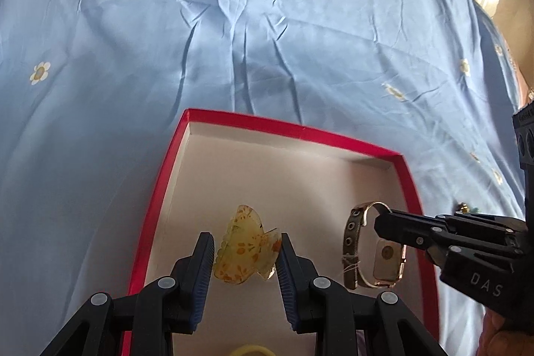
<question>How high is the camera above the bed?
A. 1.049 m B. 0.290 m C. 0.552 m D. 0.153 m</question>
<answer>D</answer>
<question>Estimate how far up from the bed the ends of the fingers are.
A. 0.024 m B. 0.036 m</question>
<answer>A</answer>
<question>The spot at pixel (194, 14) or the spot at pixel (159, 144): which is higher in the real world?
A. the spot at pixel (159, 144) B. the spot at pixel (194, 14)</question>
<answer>B</answer>
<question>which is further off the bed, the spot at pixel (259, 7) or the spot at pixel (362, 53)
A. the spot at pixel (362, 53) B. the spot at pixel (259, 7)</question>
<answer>B</answer>
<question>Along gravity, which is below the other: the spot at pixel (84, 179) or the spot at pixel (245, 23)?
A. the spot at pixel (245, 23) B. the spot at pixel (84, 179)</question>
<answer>B</answer>
